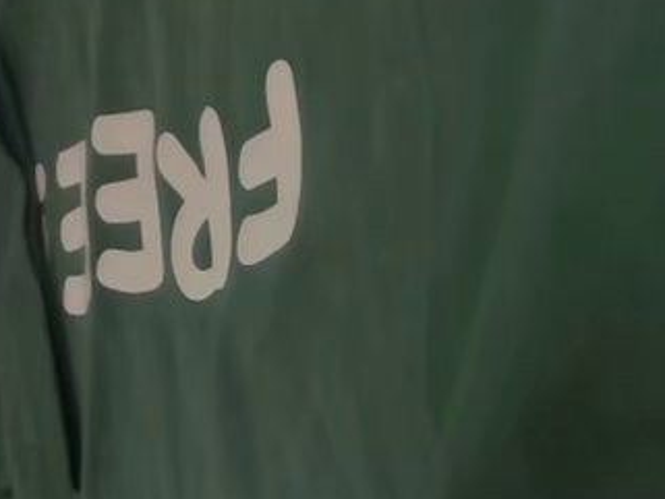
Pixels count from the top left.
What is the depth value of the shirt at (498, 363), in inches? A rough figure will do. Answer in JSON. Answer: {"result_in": 9}
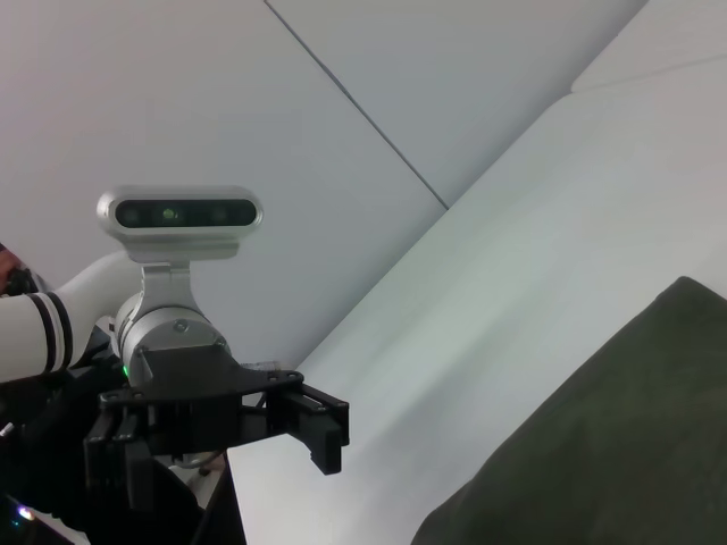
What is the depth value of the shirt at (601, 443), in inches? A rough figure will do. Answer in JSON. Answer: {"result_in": 14}
